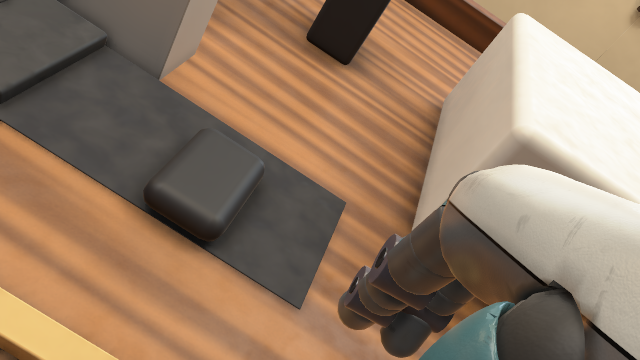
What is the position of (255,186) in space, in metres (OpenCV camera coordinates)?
(-0.071, 0.007, 0.609)

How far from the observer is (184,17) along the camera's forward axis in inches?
24.81

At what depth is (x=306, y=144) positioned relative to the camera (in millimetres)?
747

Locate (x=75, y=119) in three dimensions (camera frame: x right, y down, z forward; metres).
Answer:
(-0.254, -0.063, 0.571)

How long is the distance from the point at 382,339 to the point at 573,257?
0.555 ft

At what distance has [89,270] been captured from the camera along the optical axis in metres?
0.469

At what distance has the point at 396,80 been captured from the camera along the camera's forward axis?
40.36 inches

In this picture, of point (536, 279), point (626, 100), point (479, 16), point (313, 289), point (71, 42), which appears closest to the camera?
point (536, 279)

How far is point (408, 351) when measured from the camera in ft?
0.809

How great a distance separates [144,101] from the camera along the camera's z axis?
2.106 ft

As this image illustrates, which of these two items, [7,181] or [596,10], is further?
[596,10]

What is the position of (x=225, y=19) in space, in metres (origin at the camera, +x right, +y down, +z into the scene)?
(-0.149, -0.253, 0.868)

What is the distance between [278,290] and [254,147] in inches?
8.09

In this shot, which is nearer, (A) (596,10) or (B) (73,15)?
(B) (73,15)

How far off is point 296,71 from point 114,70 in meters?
0.301

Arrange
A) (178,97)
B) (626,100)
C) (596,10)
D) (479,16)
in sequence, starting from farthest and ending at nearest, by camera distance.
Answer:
(596,10)
(479,16)
(626,100)
(178,97)

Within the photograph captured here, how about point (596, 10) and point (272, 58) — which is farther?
point (596, 10)

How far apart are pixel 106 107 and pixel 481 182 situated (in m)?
0.546

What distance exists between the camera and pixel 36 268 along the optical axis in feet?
1.468

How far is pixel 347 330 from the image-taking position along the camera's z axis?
1.846 feet

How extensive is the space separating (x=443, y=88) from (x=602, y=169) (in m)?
0.547

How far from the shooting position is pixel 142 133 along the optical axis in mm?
605

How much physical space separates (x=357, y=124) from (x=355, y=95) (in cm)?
8.0
